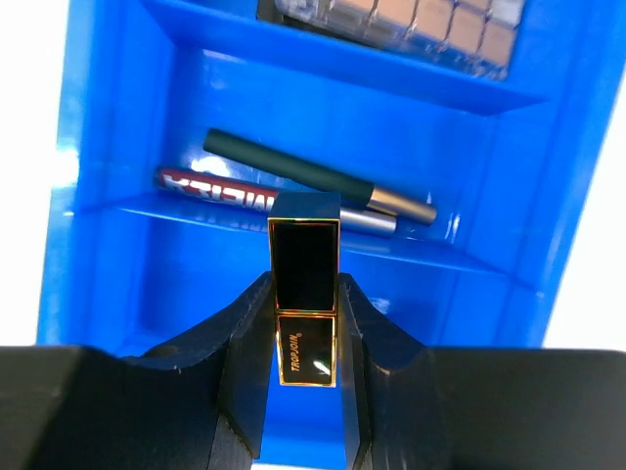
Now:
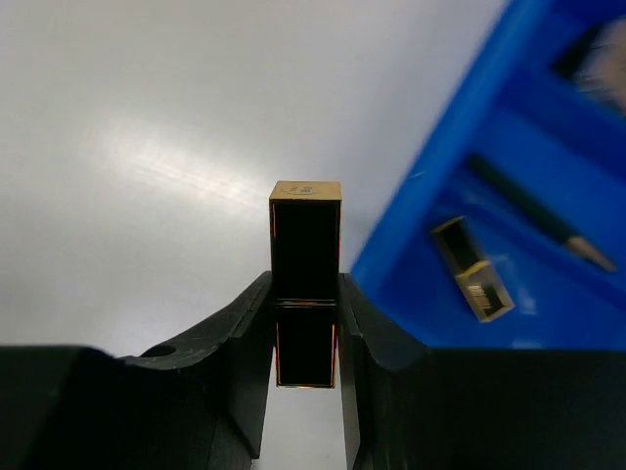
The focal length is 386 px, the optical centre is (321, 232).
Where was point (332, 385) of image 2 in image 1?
moved
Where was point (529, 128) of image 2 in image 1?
[278, 72]
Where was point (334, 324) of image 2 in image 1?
moved
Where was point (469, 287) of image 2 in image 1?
hidden
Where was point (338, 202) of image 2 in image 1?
moved
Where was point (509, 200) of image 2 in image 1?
[280, 176]
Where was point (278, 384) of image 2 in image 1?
moved
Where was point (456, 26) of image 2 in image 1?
out of view
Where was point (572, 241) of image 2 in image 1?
[375, 198]
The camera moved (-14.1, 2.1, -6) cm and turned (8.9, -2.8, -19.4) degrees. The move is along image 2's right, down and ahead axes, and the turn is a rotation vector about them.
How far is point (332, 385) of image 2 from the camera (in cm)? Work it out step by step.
Match in image 1: it moved, so can't triangulate
Depth by eye ≈ 14.8 cm
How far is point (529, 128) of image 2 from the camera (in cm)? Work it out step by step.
Match in image 1: (278, 72)
Lens distortion: small
Corrected for the turn = (278, 72) rotated by (-8.9, 2.8, 19.4) degrees = (341, 136)
Parallax in x = 341 - 529 = -188 px
Pixels from centre = 341 - 321 = 20 px
Depth = (focal length · move right - pixels from centre · move ahead) / parallax = (386 · (-14.1) - 20 · (-6)) / (-188) = (-5442.6 - (-120)) / (-188) = -5322.6 / (-188) = 28.3 cm
